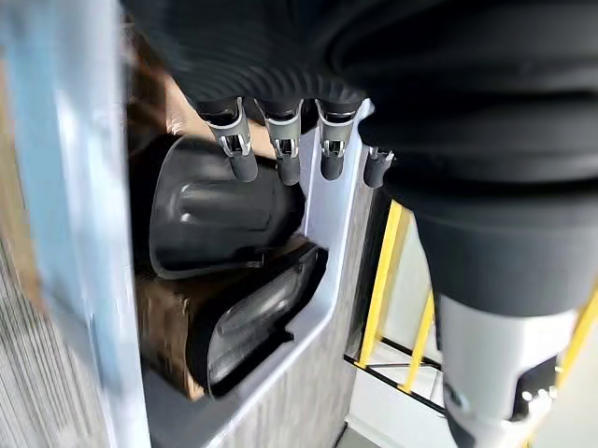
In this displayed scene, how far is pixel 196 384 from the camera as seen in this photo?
33.8 centimetres

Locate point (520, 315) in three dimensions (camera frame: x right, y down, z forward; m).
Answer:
(0.042, 0.014, 0.058)

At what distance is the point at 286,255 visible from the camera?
1.464 ft

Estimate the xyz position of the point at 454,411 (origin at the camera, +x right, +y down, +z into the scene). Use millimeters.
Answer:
(39, 44, 77)

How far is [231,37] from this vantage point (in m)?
0.069

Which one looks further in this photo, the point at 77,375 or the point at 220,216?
the point at 77,375

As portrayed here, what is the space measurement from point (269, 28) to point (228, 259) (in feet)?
1.100

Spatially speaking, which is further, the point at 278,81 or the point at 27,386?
the point at 27,386

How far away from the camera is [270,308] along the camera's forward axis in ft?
1.343

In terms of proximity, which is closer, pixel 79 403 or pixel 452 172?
pixel 452 172

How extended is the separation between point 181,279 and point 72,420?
52.6 cm

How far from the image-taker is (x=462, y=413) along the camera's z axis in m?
0.075

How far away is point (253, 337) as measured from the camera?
1.289ft

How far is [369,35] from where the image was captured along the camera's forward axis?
5.4 centimetres

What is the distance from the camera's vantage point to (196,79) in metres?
0.087

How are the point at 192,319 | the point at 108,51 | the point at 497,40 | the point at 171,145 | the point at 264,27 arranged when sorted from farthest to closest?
1. the point at 192,319
2. the point at 171,145
3. the point at 108,51
4. the point at 264,27
5. the point at 497,40

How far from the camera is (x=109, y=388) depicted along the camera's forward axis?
9.04 inches

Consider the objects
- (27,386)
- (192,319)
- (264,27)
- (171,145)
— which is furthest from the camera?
(27,386)

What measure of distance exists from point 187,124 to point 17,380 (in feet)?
1.828

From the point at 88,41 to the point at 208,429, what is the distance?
0.384 metres

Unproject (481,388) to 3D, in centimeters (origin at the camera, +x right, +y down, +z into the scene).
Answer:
(4.1, 3.4, 6.8)
